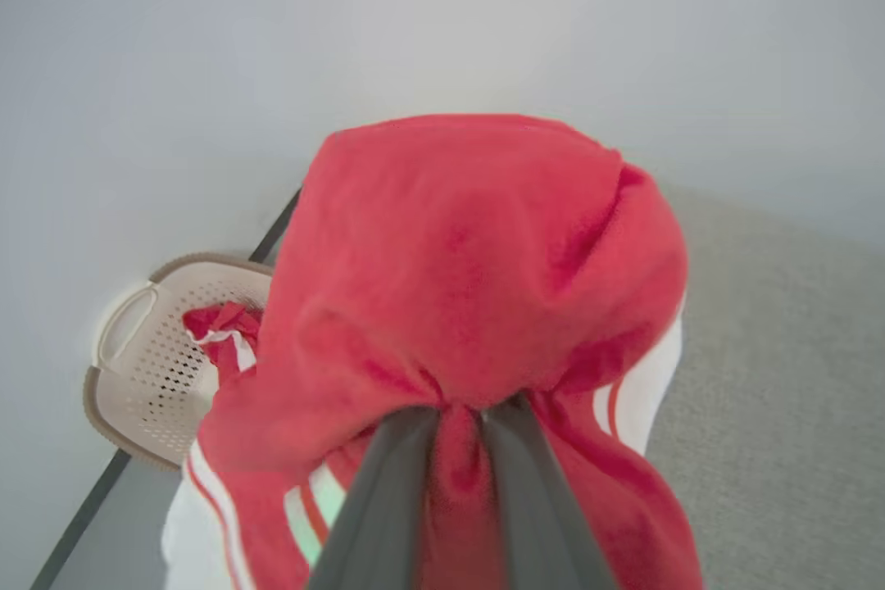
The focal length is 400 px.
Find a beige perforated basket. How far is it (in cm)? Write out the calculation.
Location: (147, 361)
Endpoints: (115, 445), (214, 253)
Apparent size = √((214 − 115)² + (445 − 253)²) = 216 px
Physical size ≈ 25.2 cm
Depth = focal length × physical size / apparent size = 400 × 25.2 / 216 = 46.7 cm
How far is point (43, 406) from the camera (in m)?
0.43
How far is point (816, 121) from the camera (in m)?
0.29
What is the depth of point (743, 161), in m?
0.34
